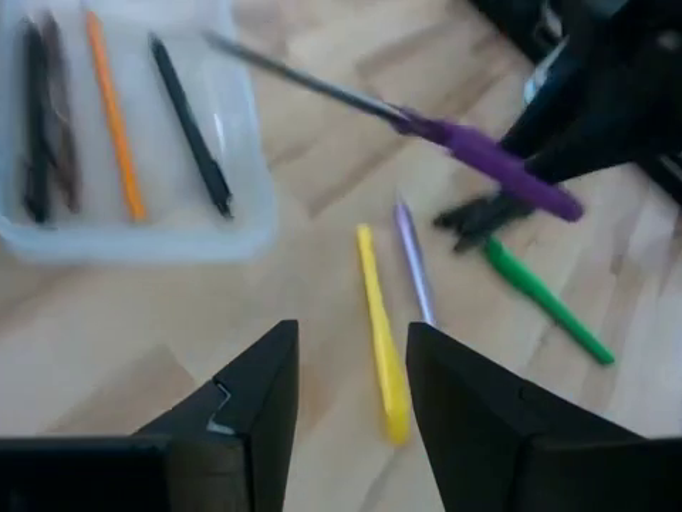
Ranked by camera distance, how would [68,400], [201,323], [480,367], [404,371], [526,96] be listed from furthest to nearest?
[526,96] → [404,371] → [201,323] → [68,400] → [480,367]

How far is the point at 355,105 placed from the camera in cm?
38.4

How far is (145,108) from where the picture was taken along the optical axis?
0.280 metres

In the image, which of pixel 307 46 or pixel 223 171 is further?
pixel 307 46

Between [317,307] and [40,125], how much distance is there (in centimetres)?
18.4

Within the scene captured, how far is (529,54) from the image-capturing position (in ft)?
1.931

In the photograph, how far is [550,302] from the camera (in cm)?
37.3

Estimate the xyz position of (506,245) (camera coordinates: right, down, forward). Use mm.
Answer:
(137, -9, 392)

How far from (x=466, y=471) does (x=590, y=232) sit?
45.3cm

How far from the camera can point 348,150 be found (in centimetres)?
35.5

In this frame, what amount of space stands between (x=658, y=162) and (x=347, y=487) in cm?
56.4

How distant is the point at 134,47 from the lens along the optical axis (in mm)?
297

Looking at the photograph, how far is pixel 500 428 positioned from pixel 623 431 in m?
0.015

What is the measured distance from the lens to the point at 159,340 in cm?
22.3

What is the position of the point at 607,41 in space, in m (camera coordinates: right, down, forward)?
(0.111, -0.089, 0.199)

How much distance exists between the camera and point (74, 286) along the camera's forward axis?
0.216 metres

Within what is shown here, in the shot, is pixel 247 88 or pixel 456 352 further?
pixel 247 88
